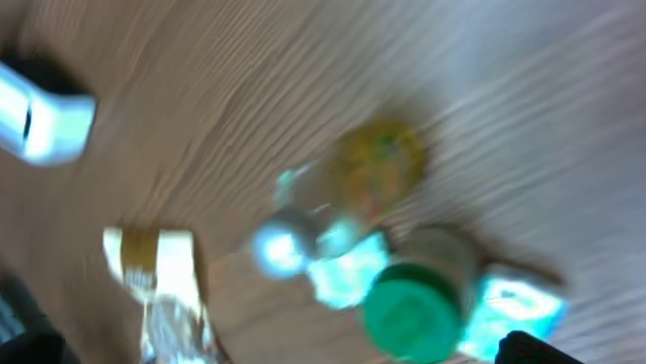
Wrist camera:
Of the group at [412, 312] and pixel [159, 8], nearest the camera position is the group at [412, 312].
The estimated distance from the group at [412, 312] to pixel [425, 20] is 19.0 centimetres.
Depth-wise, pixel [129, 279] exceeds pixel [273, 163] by 10.2 centimetres.
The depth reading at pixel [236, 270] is 46.8 centimetres.
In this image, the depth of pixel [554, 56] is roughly 27.1 centimetres.
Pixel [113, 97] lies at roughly 46.7 centimetres from the camera.
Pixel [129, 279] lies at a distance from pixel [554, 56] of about 47.3 centimetres.
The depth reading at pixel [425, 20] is 29.6 centimetres.
